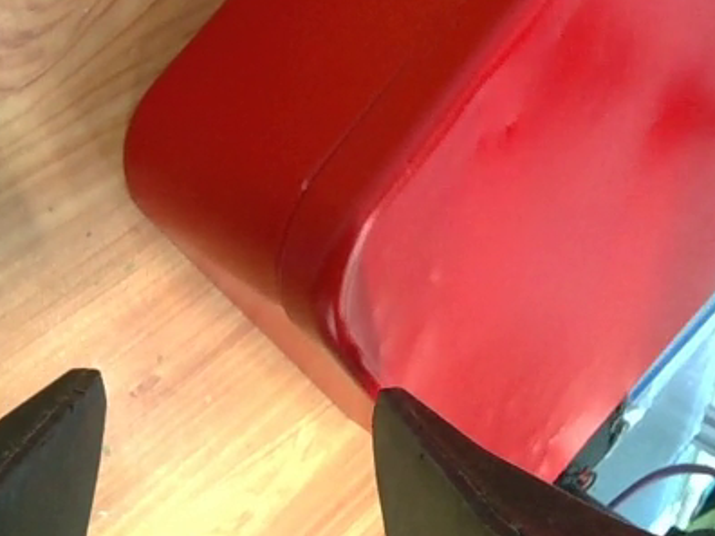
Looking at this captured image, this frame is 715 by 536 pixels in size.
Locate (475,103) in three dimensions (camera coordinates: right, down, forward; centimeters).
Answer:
(1.9, -2.8, 13.9)

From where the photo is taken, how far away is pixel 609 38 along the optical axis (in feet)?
0.53

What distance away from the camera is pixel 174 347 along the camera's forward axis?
8.10 inches

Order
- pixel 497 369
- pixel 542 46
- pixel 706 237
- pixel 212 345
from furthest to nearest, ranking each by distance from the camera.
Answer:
pixel 706 237
pixel 212 345
pixel 497 369
pixel 542 46

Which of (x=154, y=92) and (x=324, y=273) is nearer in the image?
(x=324, y=273)

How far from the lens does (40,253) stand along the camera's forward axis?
161mm

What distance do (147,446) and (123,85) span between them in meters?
0.11

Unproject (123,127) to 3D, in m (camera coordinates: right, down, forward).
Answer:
(-0.050, -0.030, 0.164)

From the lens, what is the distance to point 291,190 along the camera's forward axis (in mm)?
137

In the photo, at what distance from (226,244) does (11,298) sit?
52 mm

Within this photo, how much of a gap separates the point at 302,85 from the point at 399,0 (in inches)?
0.93

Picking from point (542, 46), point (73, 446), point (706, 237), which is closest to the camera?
point (73, 446)

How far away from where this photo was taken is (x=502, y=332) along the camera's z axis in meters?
0.18

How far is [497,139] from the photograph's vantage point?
14.8cm

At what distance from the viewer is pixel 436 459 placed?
0.339 ft

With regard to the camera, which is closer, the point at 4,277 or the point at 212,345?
the point at 4,277

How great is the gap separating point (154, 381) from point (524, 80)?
12.2 centimetres

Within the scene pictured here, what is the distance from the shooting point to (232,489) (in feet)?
0.85

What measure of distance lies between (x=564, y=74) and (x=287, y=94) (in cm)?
5.2

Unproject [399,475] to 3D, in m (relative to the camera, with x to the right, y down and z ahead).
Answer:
(0.006, 0.032, 0.122)

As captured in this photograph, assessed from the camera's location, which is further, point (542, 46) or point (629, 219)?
point (629, 219)

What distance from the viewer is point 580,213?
18.5cm

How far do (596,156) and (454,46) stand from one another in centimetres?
5.4
